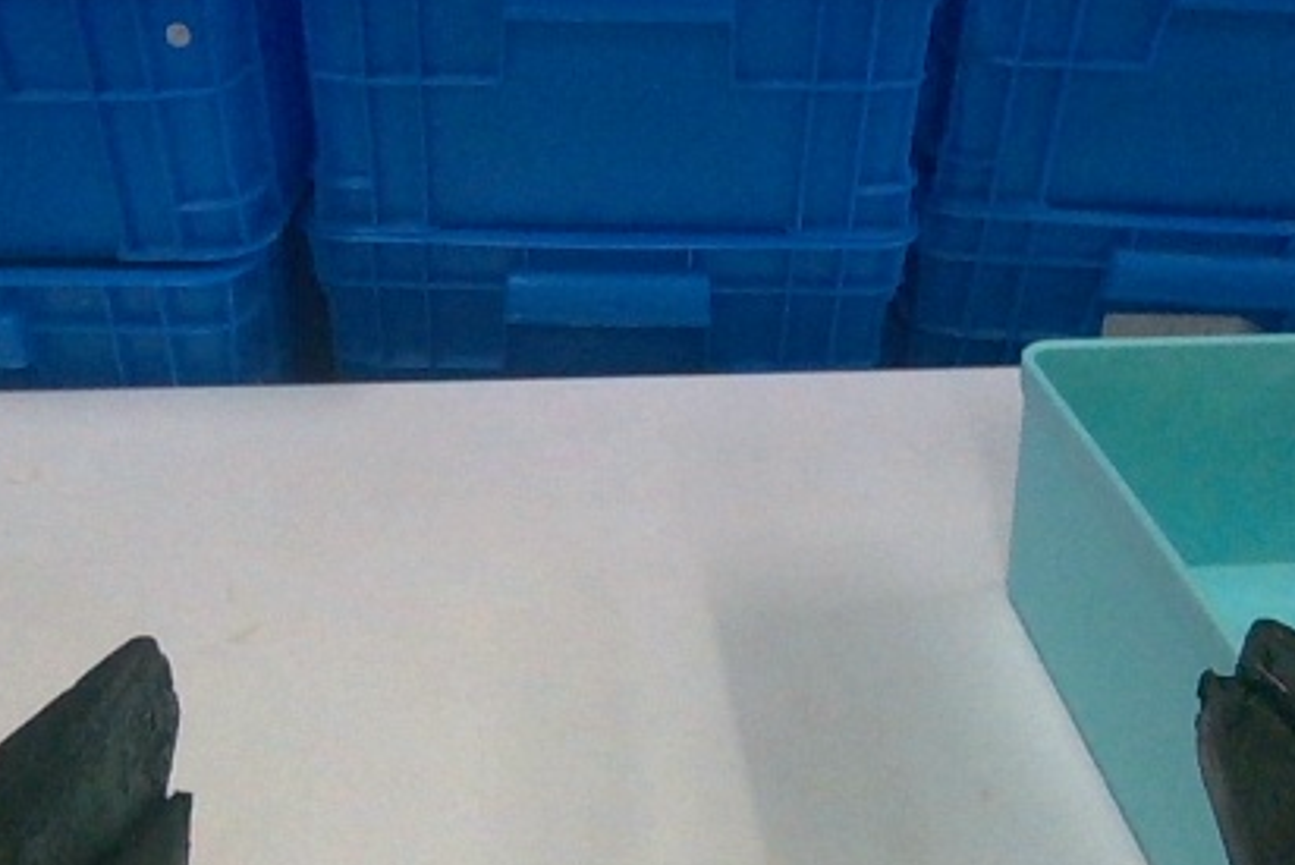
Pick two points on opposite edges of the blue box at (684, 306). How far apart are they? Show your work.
Physical size ~ 29.1 cm
Edge pixels: (327, 301), (883, 310)
Apparent size = sqrt((883 - 327)**2 + (310 - 301)**2) = 556 px
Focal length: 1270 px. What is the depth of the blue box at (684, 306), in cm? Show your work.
Depth = focal length * physical size / apparent size = 1270 * 29.1 / 556 = 66.5 cm
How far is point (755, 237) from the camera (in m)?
0.64
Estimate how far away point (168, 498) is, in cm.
53.6
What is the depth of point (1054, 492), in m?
0.42
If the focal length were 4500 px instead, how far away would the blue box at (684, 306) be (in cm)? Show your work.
Depth = focal length * physical size / apparent size = 4500 * 29.1 / 556 = 235.5 cm
